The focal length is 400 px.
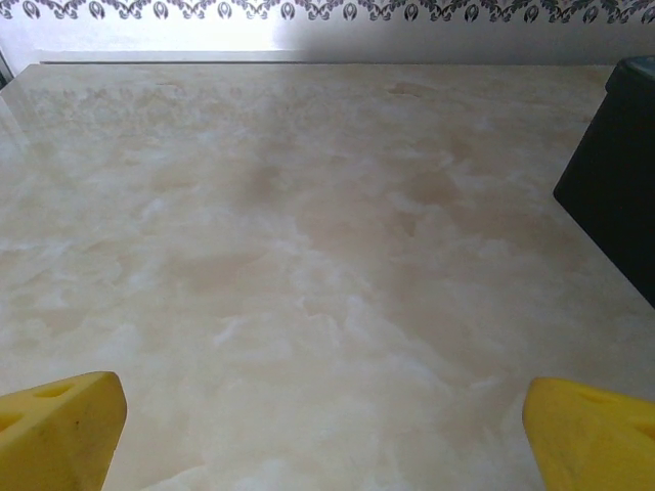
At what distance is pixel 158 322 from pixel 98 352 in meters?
0.028

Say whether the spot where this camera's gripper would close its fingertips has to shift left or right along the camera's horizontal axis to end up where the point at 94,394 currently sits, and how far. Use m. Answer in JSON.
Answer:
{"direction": "left", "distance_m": 0.048}

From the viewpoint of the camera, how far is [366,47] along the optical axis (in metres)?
0.409

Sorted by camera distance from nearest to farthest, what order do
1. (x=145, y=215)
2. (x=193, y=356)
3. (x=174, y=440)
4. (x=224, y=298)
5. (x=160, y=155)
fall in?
(x=174, y=440) < (x=193, y=356) < (x=224, y=298) < (x=145, y=215) < (x=160, y=155)

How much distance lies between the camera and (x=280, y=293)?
0.206 meters

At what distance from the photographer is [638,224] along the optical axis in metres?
0.206

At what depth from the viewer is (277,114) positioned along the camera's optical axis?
1.083 feet

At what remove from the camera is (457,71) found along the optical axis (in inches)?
15.58

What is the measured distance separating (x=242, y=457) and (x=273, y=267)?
0.313 feet

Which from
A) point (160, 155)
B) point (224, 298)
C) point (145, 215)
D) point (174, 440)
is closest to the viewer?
point (174, 440)

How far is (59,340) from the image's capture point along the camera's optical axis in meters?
0.185

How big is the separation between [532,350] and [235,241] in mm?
162

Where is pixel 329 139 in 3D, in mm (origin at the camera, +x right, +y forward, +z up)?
(6, 305, 83)

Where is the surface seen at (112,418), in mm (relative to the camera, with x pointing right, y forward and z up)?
(-47, 90, -39)

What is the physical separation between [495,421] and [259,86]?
0.324 m

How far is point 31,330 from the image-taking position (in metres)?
0.188

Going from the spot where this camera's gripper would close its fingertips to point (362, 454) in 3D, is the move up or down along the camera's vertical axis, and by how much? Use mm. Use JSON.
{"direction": "down", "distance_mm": 45}

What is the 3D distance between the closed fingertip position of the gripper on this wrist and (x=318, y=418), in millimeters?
77

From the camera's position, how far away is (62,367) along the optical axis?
0.576ft

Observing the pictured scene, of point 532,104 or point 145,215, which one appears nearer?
point 145,215

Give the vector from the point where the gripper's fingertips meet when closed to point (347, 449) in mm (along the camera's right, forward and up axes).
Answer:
(9, 61, -43)

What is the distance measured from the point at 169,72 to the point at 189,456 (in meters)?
0.353

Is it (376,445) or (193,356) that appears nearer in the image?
(376,445)

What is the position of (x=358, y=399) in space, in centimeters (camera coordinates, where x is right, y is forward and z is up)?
(1.6, 16.8, -6.3)

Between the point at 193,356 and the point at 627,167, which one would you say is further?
the point at 627,167

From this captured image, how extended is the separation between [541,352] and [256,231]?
0.160 metres

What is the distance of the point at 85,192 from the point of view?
10.16 inches
